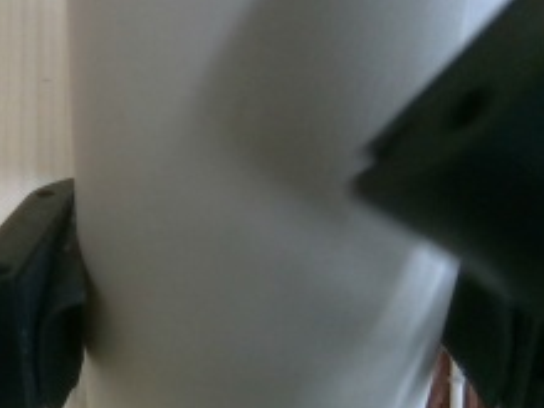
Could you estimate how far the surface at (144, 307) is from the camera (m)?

0.068

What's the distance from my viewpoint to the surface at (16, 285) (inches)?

2.4

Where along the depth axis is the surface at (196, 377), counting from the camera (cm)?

7.0

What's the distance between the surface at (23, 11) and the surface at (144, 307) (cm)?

13.1

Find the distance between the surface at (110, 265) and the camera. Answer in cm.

6.9

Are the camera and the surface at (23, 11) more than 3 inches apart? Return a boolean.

True

